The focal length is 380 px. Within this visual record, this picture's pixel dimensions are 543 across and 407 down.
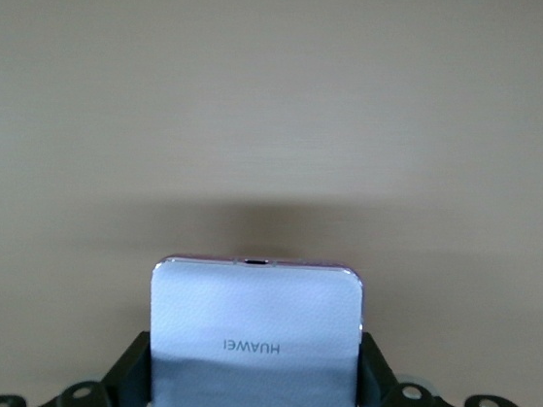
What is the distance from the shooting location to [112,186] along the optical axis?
0.733ft

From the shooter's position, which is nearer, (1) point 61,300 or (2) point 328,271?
(2) point 328,271

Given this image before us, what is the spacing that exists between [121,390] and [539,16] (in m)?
0.267

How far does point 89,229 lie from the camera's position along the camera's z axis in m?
0.227

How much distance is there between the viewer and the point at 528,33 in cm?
20.4

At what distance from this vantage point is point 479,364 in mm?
222

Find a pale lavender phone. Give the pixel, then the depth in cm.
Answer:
(257, 345), 13.2 cm

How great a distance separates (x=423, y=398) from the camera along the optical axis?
0.104 metres

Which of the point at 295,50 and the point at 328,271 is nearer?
the point at 328,271

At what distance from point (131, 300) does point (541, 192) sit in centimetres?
25.0

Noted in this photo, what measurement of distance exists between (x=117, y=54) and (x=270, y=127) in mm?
97

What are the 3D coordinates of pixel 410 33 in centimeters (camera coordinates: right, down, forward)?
(7.8, -9.5, 20.7)

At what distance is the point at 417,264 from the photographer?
219 mm

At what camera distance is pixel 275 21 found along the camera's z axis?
20.9 cm

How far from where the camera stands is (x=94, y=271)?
0.752 ft

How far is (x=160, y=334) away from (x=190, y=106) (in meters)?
0.131

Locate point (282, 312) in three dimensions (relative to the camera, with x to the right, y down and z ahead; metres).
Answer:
(0.004, 0.038, 0.131)

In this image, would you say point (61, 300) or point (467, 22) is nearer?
point (467, 22)
